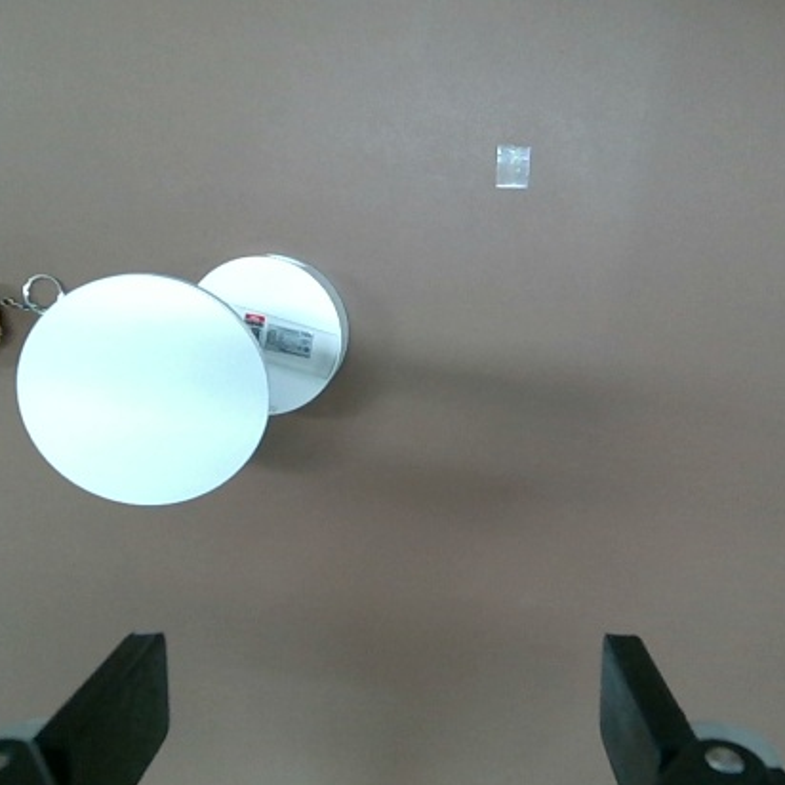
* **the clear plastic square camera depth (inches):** 21.4
